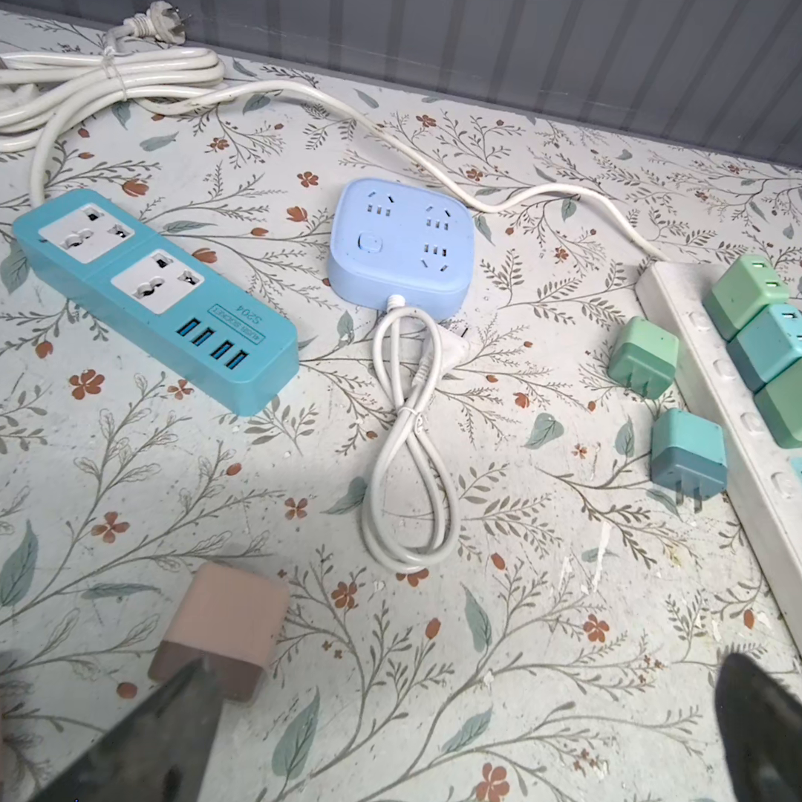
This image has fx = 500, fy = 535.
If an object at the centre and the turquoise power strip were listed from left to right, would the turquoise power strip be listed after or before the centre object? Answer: before
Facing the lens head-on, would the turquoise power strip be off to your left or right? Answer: right
